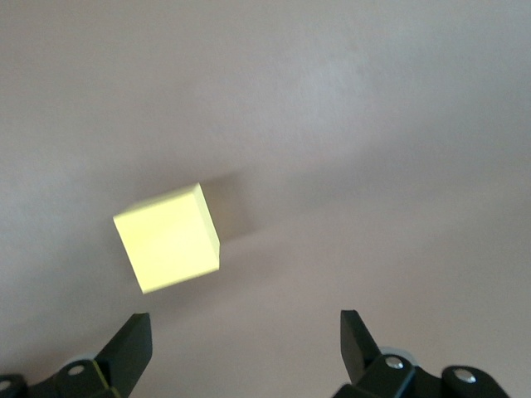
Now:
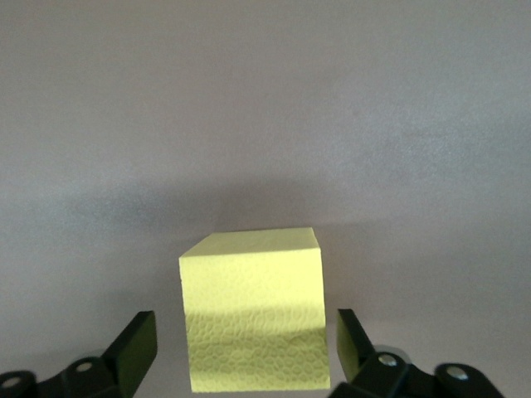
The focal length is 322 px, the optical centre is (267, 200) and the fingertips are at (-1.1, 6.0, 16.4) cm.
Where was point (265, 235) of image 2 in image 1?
[167, 194]
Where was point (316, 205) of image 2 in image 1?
[198, 168]
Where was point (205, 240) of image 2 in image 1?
[129, 205]
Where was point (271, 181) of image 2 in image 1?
[164, 159]
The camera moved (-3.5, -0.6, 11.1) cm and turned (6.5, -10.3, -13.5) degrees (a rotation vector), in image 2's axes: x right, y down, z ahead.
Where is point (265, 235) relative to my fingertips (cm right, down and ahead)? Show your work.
In image 1: (167, 194)
Lens distortion: small
Corrected for the turn = (167, 194) rotated by (-6.5, 10.3, 13.5) degrees = (227, 214)
Shift in x = 227 - 265 = -38 px
Pixels from centre = 227 - 267 = -40 px
Depth = (focal length * move right - pixels from centre * move ahead) / shift = (322 * (-3.5) - (-40) * 11.1) / (-38) = (-1127 - (-444)) / (-38) = -683 / (-38) = 18.0 cm
Right of the camera = (x - centre x) * depth / focal length = (265 - 267) * 18.0 / 322 = -0.1 cm
Down from the camera = (y - centre y) * depth / focal length = (235 - 200) * 18.0 / 322 = 2.0 cm
Offset = (right, down, depth) - fingertips = (-0.1, 2.0, 18.0) - (-1.1, 6.0, 16.4) = (1.0, -4.0, 1.6) cm
Between the fingers? no
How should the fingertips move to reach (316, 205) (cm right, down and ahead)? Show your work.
In image 1: (198, 168)
Lens distortion: small
Corrected for the turn = (198, 168) rotated by (-6.5, 10.3, 13.5) degrees = (262, 197)
Shift in x = 262 - 316 = -54 px
Pixels from centre = 262 - 267 = -5 px
Depth = (focal length * move right - pixels from centre * move ahead) / shift = (322 * (-3.5) - (-5) * 11.1) / (-54) = (-1127 - (-55.5)) / (-54) = -1071.5 / (-54) = 19.8 cm
Right of the camera = (x - centre x) * depth / focal length = (316 - 267) * 19.8 / 322 = 3.0 cm
Down from the camera = (y - centre y) * depth / focal length = (205 - 200) * 19.8 / 322 = 0.3 cm
Offset = (right, down, depth) - fingertips = (3.0, 0.3, 19.8) - (-1.1, 6.0, 16.4) = (4.1, -5.7, 3.4) cm
Between the fingers? no
